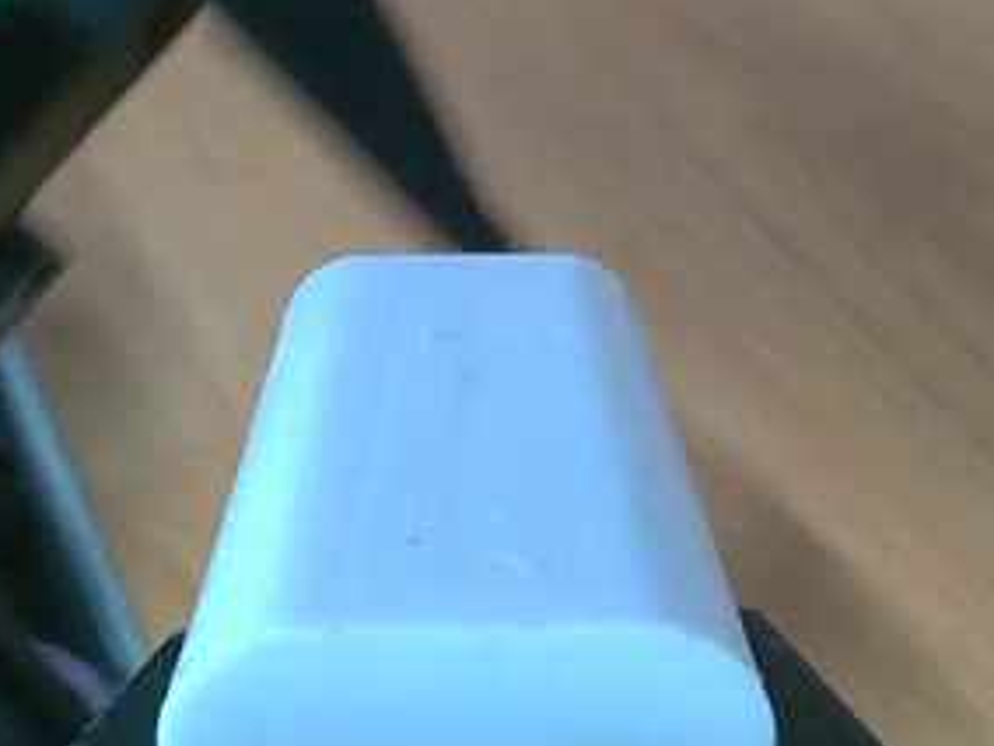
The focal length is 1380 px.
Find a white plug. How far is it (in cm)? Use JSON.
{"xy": [467, 730], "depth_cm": 6.5}
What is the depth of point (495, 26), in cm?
47.8
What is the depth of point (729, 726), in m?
0.07
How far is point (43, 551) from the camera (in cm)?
43.2
